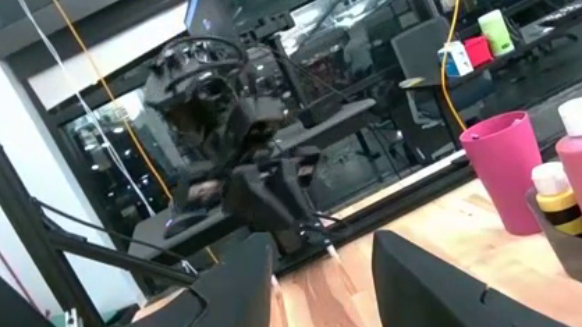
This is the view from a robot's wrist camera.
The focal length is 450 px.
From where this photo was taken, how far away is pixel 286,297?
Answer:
About 0.674 m.
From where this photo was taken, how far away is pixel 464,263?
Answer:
About 0.533 m.
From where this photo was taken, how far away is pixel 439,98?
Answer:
About 2.770 m.
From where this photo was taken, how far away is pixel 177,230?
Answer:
About 1.194 m.
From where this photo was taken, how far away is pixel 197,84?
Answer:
About 0.488 m.
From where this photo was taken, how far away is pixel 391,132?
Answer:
About 3.698 m.
